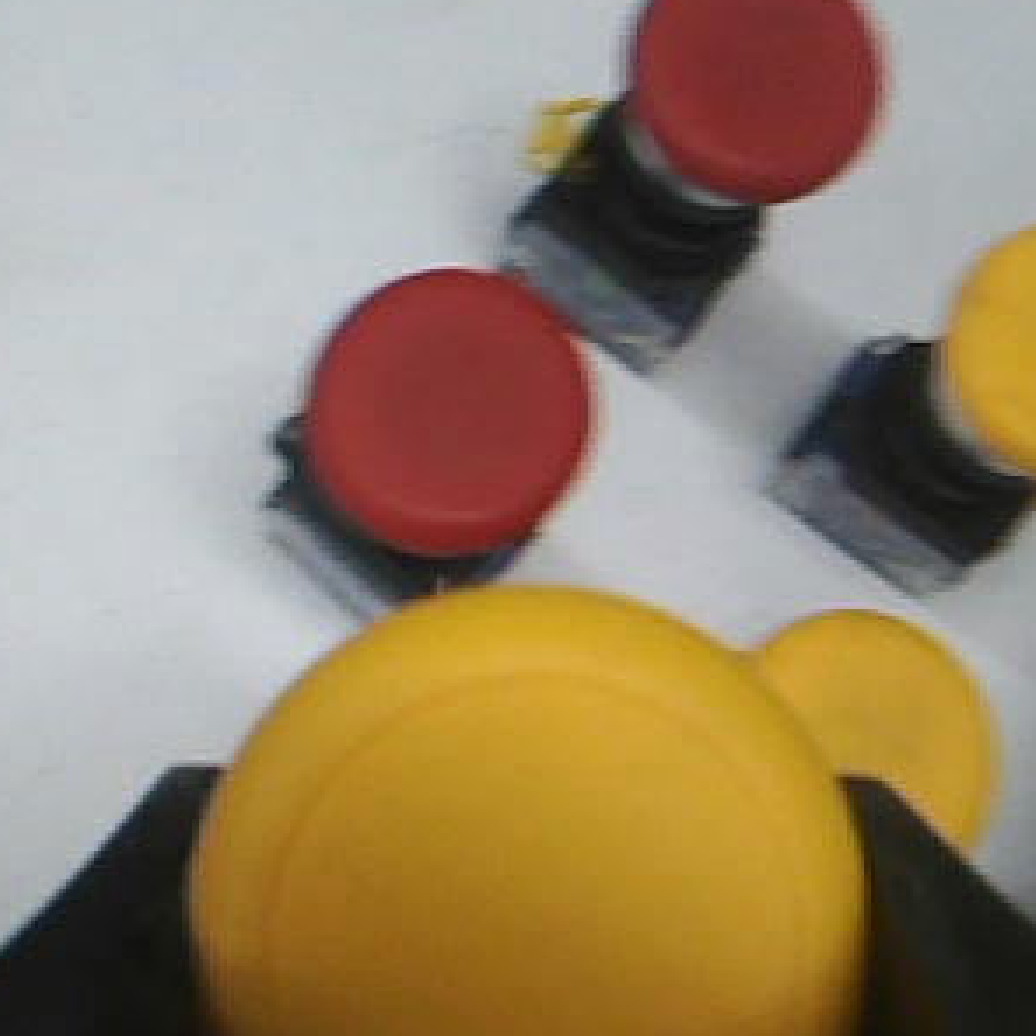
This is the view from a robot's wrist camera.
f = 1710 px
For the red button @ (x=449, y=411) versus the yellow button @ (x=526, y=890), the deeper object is the red button.
